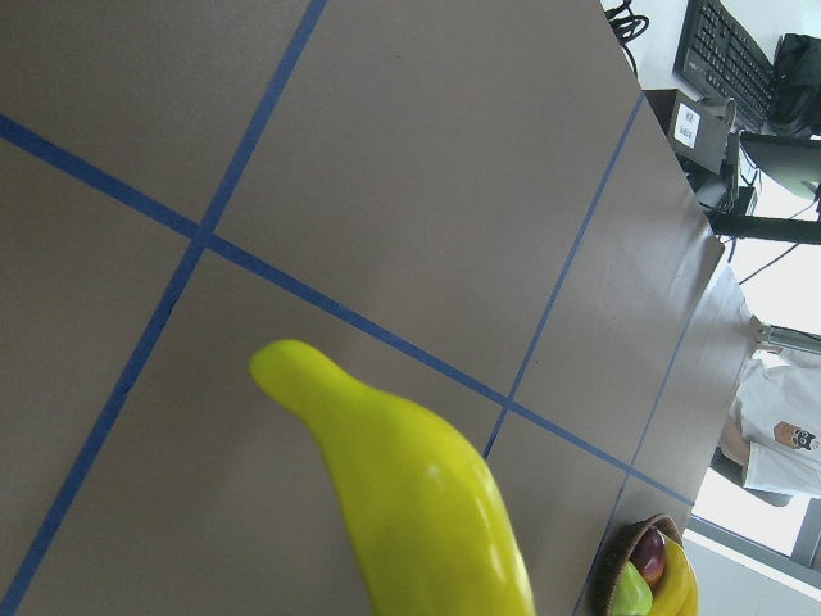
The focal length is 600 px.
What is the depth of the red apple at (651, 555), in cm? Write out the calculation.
Physical size ≈ 6.8 cm
Endpoints: (640, 574), (663, 537)
Apparent size = sqrt((663 - 640)^2 + (574 - 537)^2) = 44 px
Depth = focal length * physical size / apparent size = 600 * 6.8 / 44 = 92.7 cm
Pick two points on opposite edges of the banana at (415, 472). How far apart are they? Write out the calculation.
Physical size ≈ 2.8 cm
Endpoints: (343, 510), (469, 445)
Apparent size = sqrt((469 - 343)^2 + (510 - 445)^2) = 142 px
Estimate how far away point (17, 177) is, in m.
0.29
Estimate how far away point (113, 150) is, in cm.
31.8
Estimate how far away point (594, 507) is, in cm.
85.8
